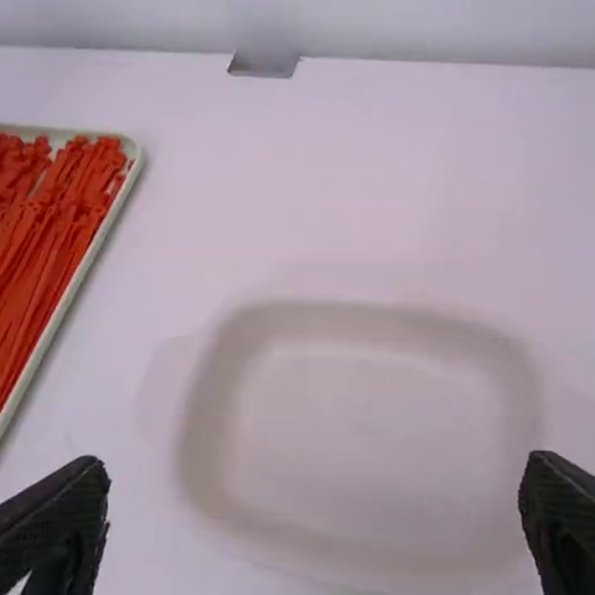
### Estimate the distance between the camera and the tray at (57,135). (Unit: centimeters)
about 43.3 centimeters

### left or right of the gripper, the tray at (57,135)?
left

